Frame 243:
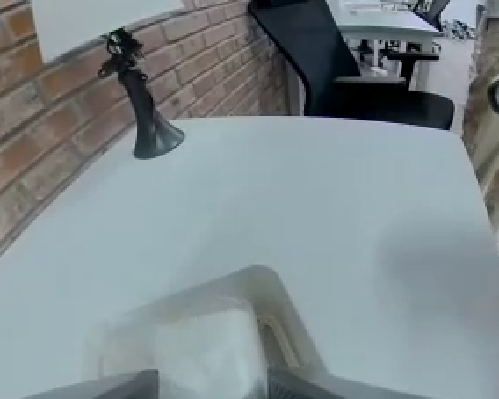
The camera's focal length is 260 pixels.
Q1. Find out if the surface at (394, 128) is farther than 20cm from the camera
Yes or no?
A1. yes

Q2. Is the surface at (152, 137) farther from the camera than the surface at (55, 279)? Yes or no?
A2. yes

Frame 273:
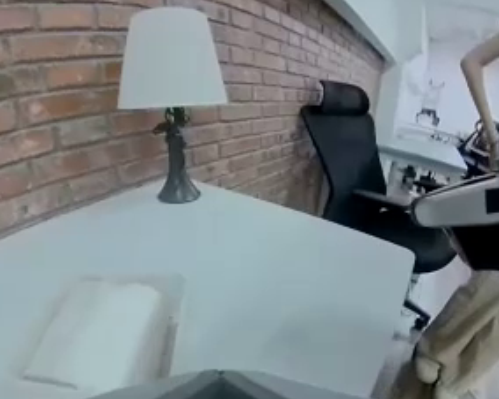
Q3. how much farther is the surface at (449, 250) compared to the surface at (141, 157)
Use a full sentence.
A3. The additional distance from the camera to the surface at (449, 250), beyond the surface at (141, 157), is 35.4cm.

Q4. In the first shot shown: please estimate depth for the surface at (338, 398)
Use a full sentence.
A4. The distance between the lens and the surface at (338, 398) is 6.4cm.

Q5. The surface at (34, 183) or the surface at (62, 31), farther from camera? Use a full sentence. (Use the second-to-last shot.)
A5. Of the surface at (34, 183) and the surface at (62, 31), the more remote from the camera is the surface at (34, 183).

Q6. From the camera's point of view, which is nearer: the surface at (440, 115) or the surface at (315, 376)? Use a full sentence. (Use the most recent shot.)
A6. Comparing the surface at (440, 115) with the surface at (315, 376), the nearer to the camera is the surface at (315, 376).

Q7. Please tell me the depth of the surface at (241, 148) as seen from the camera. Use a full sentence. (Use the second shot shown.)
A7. Along the camera's viewing axis, the surface at (241, 148) is 95.9cm out.

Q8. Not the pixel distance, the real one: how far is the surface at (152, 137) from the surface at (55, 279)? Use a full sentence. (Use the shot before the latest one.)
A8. The distance of the surface at (152, 137) from the surface at (55, 279) is about 26.3cm.

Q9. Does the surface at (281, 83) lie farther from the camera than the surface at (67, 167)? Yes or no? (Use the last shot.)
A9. yes

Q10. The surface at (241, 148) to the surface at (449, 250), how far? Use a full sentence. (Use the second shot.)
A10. The estimated distance from the surface at (449, 250) to the surface at (241, 148) is 94.4cm.

